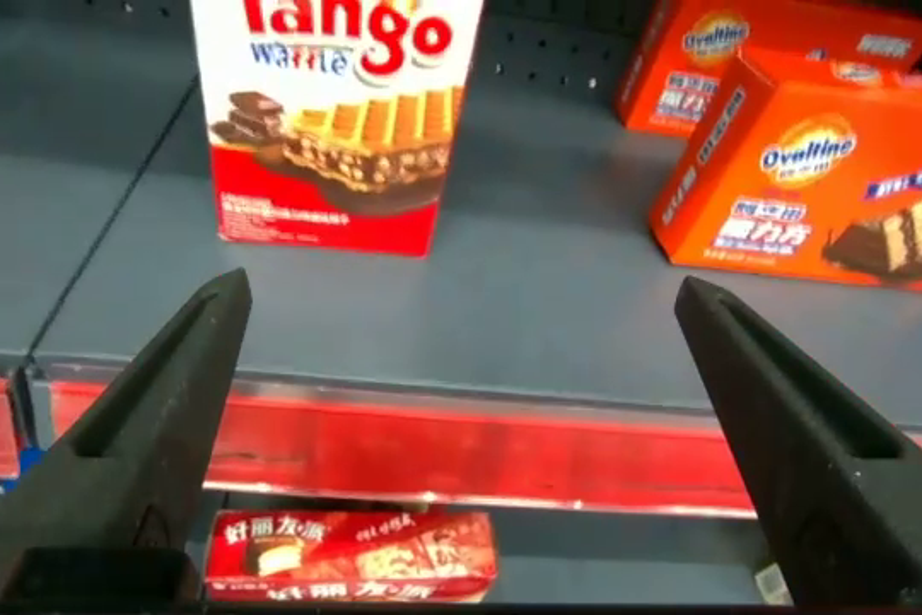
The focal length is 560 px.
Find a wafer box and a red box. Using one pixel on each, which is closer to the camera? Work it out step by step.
Wafer box: at (335, 120), depth: about 22.7 cm
Red box: at (347, 556), depth: about 48.2 cm
Depths: 22.7 < 48.2
Closer: wafer box
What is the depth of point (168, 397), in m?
0.086
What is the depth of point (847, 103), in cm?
24.2
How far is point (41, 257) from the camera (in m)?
0.234
